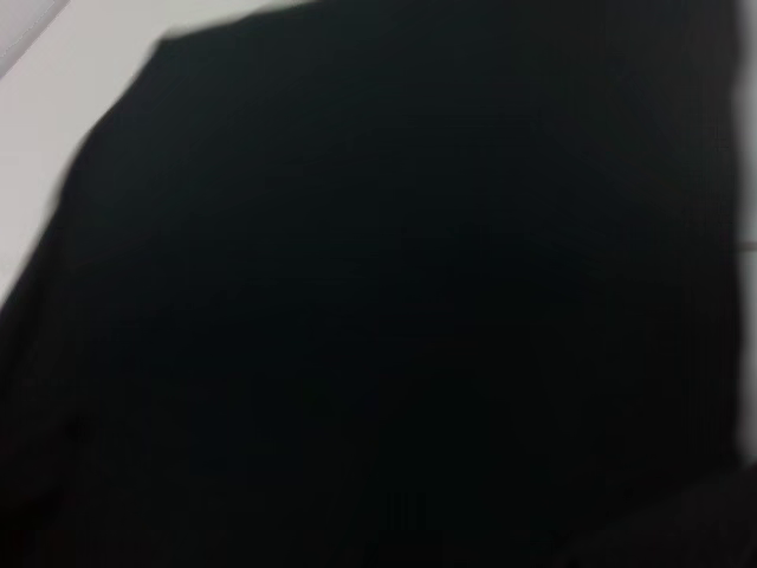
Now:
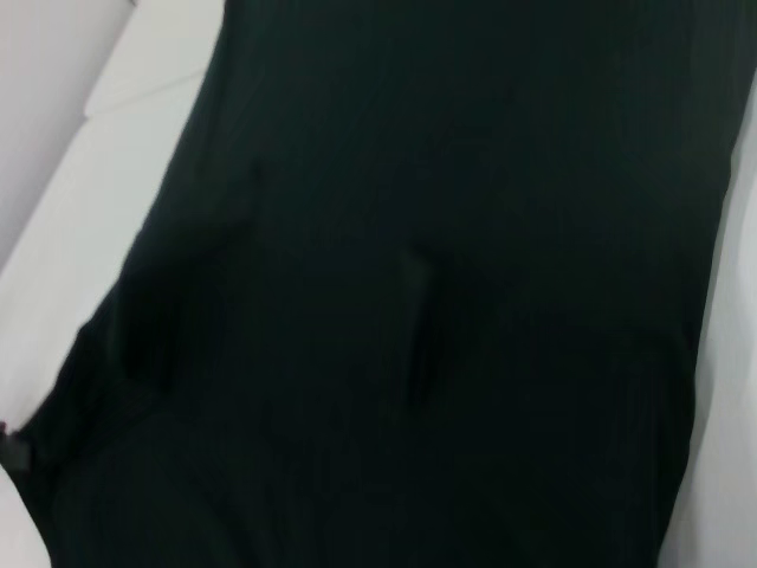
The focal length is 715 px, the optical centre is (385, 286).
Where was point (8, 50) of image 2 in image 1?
out of view
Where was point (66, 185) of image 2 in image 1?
out of view
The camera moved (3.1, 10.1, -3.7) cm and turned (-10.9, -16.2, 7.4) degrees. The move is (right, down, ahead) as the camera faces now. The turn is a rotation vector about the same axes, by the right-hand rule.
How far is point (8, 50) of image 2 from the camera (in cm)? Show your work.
Same point in image 1: out of view, so can't triangulate
Estimated depth ~ 83.0 cm
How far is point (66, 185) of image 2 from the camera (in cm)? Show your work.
Same point in image 1: out of view, so can't triangulate
Estimated depth ~ 76.6 cm
